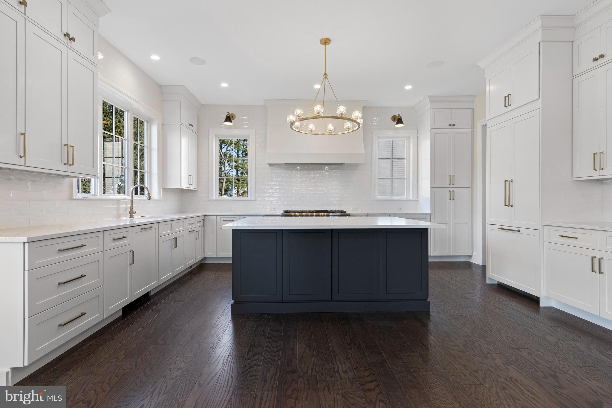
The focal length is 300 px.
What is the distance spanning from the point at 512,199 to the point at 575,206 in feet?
1.85

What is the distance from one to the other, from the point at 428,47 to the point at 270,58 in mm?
2008

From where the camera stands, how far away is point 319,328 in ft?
8.55

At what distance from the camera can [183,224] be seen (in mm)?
4383

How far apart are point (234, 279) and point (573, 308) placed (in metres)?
3.34

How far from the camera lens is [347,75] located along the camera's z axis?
445 centimetres

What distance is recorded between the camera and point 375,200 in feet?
19.6

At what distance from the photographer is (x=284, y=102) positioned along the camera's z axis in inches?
217

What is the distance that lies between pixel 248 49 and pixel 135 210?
2.62 meters

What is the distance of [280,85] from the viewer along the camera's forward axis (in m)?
4.87

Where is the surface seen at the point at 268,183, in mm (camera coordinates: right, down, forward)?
(-754, -411, 5938)

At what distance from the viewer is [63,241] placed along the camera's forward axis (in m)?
2.09

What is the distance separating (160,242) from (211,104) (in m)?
3.27

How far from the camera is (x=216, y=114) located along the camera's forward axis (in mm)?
5867

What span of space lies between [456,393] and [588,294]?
1.98 metres

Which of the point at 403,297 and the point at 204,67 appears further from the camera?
the point at 204,67

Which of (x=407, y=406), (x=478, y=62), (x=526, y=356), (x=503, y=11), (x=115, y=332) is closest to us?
(x=407, y=406)

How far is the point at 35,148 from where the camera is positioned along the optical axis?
86.2 inches

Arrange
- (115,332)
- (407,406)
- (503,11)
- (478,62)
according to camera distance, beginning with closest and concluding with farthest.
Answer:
(407,406)
(115,332)
(503,11)
(478,62)

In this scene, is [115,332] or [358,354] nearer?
[358,354]

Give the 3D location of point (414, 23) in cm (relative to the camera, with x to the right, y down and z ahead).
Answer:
(115, -192, 316)

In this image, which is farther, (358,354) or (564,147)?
(564,147)

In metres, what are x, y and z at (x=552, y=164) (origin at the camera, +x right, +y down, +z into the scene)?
(2.60, -0.42, 3.13)
